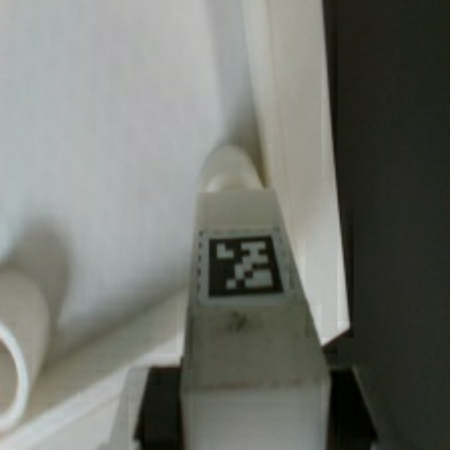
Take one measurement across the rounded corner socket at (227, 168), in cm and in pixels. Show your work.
True span: about 2.4 cm
Opposite edges: (202, 170), (254, 166)
Span in pixels = sqrt((254 - 202)^2 + (170 - 166)^2) = 52 px
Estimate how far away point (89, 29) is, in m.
0.141
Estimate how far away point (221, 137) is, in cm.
15.6
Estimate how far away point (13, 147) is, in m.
0.148
